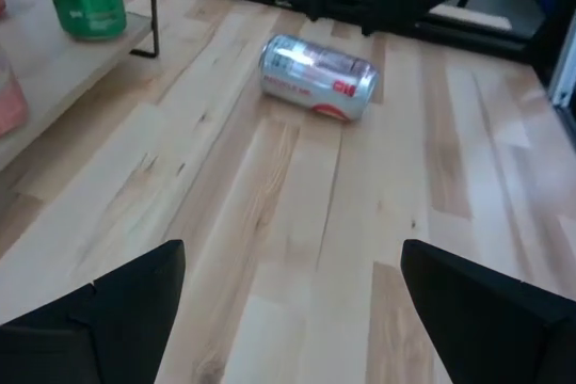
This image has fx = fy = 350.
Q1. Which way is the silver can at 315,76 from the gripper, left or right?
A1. right

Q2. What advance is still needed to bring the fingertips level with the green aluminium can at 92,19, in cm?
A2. 27.3

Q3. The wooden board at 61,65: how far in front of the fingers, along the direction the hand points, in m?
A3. 0.244

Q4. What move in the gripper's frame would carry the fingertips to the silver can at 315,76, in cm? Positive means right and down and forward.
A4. 4.3, -4.8, 28.0

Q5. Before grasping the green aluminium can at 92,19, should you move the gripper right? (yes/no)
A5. No

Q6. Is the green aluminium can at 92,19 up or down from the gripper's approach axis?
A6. up

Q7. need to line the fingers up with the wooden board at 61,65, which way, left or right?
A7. left

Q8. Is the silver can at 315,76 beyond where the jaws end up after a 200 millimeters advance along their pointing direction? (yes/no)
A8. Yes

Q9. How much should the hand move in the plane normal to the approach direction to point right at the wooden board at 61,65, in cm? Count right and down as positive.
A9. -19.9, -5.9

